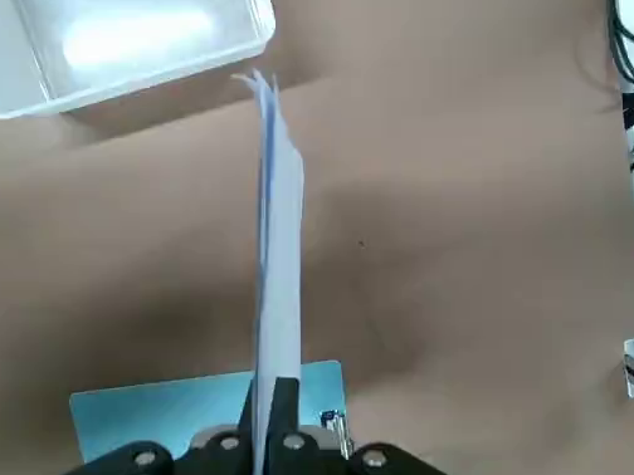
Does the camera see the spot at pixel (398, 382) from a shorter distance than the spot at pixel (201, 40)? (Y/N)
N
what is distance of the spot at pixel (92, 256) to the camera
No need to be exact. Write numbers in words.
Twenty inches
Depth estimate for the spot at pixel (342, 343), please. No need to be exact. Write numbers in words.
Twenty-one inches
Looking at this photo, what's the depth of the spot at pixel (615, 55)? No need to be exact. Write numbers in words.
Twenty inches
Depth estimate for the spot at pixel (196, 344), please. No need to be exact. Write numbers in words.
Twenty-one inches
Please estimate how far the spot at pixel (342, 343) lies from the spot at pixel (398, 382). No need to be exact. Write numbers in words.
Three inches
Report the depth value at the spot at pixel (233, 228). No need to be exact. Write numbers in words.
Twenty inches
